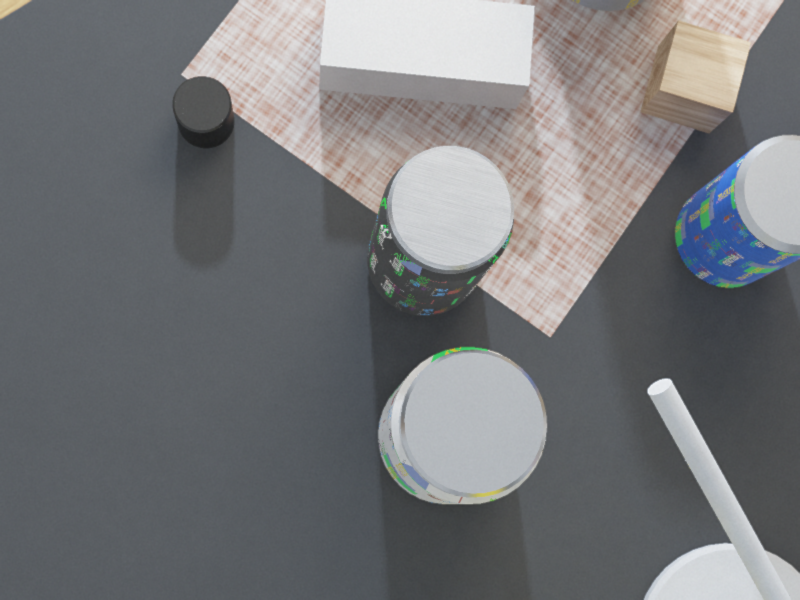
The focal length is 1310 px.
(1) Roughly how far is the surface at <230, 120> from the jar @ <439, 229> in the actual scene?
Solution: ~193 millimeters
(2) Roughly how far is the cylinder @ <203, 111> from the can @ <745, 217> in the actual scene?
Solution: ~318 millimeters
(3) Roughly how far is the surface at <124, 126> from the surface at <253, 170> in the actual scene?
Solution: ~84 millimeters
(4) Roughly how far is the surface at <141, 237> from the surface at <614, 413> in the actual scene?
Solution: ~309 millimeters
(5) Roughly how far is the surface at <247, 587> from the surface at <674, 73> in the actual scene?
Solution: ~400 millimeters
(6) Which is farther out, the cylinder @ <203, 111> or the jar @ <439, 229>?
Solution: The cylinder is the more distant one.
